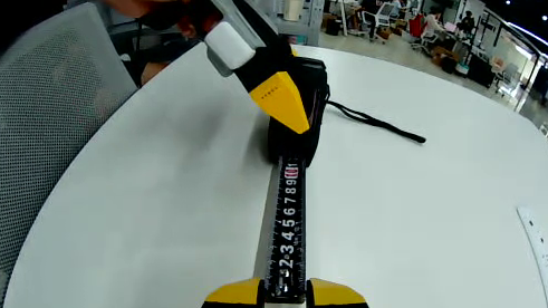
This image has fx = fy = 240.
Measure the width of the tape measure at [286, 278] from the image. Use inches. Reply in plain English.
The width across the tape measure at [286, 278] works out to 0.8 in.
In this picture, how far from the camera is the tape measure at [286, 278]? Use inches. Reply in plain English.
The tape measure at [286, 278] has a depth from the camera of 4.7 in.
